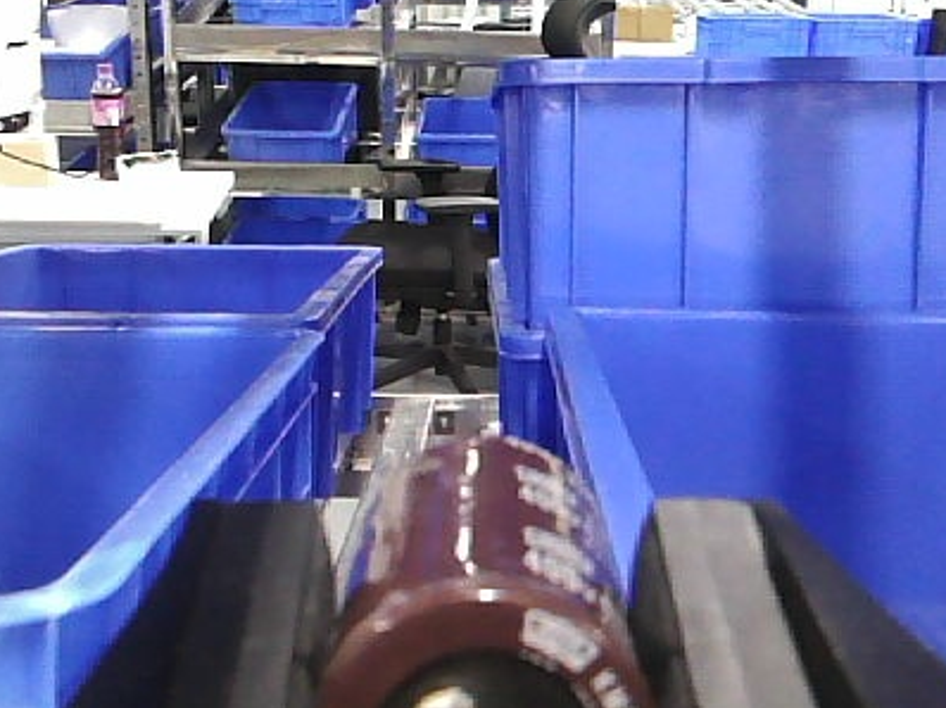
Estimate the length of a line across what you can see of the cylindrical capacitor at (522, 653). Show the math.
Physical size ≈ 2.6 cm
Edge pixels: (333, 653), (635, 653)
Size in the image = 635 - 333 = 302 px
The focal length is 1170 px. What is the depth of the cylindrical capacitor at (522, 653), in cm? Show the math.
Depth = focal length * physical size / size in the image = 1170 * 2.6 / 302 = 10.1 cm
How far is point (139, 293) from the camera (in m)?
1.129
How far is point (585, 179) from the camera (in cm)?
68.1
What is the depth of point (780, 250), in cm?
68.5
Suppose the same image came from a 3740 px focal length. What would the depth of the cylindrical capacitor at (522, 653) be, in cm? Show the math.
Depth = focal length * physical size / size in the image = 3740 * 2.6 / 302 = 32.2 cm
